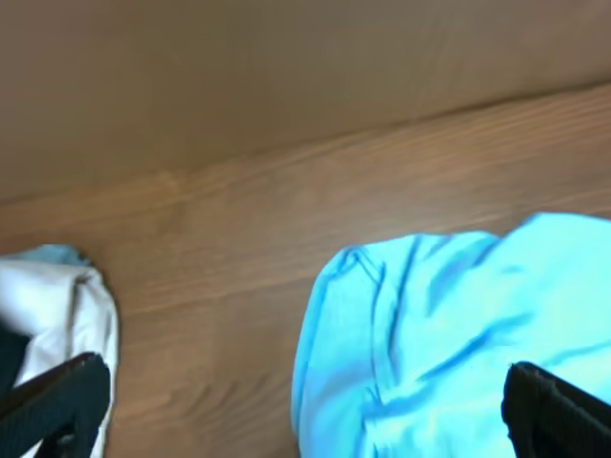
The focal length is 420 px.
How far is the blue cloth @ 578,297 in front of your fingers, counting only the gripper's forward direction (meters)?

Estimated 0.284 m.

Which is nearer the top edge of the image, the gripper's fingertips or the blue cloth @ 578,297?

The blue cloth @ 578,297 is closer to the top edge than the gripper's fingertips.

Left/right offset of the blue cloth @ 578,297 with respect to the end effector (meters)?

0.281 m right.

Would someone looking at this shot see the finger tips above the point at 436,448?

Yes.

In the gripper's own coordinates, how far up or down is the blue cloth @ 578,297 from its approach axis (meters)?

It's 0.179 m down in the gripper's frame.

